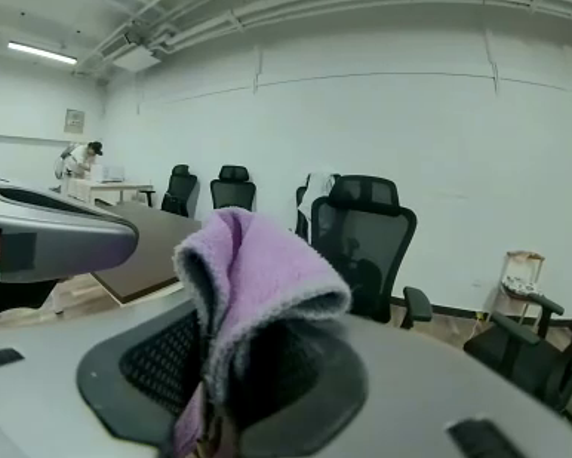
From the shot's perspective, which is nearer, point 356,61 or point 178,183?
point 356,61

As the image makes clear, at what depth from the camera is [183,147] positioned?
109.33 inches

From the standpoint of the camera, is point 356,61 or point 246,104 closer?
point 356,61

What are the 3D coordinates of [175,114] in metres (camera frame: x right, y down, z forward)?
(-1.600, -1.670, 2.744)

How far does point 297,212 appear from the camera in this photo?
234.7 centimetres

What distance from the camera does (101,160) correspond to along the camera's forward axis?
3790 millimetres

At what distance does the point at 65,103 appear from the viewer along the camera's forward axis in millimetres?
2694

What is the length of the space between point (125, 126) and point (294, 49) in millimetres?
3469

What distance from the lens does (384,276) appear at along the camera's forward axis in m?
1.08

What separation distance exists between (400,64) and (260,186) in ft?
6.18

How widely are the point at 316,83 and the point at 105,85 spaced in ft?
15.99

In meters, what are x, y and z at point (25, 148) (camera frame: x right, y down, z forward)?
(-4.857, -1.277, 2.283)

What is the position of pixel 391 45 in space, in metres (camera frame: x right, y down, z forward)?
(1.118, -1.660, 1.677)

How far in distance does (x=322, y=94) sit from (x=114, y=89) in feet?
14.89

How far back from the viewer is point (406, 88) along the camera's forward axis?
68.46 inches

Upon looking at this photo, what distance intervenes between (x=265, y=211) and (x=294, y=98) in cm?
126.2

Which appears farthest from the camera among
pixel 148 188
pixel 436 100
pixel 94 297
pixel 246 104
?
pixel 148 188

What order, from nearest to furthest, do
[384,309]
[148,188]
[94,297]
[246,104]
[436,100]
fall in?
[384,309] < [94,297] < [436,100] < [246,104] < [148,188]

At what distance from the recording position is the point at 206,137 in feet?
8.56

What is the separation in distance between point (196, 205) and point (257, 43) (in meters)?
2.25

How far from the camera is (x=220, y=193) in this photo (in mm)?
2362

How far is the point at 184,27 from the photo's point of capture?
6.405 ft

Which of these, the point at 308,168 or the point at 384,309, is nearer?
the point at 384,309
